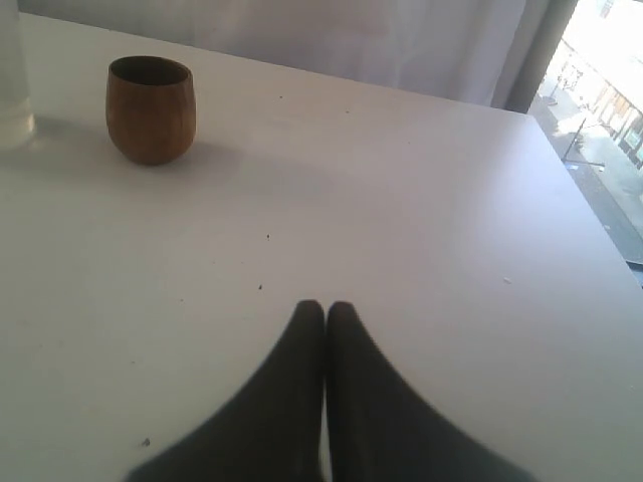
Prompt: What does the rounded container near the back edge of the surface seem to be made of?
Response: It seems to be made of brown wood.

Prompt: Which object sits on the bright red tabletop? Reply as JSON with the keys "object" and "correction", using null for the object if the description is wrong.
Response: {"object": null, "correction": "The tabletop is not bright red; it is a pale whitish grey."}

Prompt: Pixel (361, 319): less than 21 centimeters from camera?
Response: No

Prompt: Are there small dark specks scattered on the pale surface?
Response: Yes, there are a few.

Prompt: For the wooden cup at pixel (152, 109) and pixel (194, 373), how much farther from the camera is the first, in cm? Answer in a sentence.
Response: The wooden cup at pixel (152, 109) sits 12 centimeters further back.

